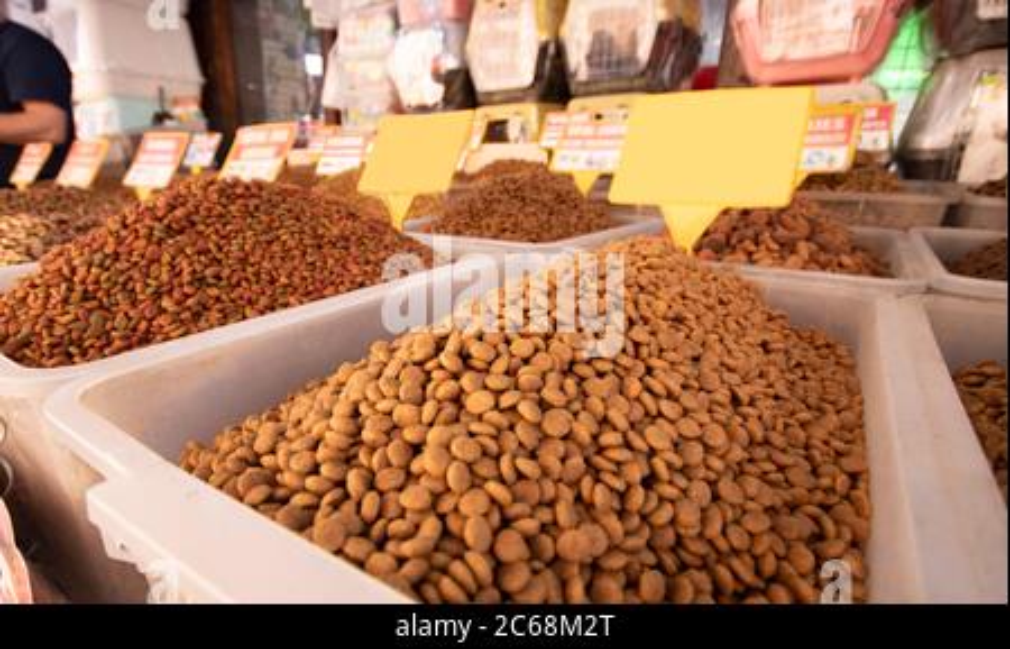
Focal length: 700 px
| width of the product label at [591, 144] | 91 millimeters |
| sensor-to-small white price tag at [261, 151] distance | 834 millimeters |
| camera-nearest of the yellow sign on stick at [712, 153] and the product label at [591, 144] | the yellow sign on stick |
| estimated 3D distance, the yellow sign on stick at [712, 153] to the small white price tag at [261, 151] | 533 millimeters |
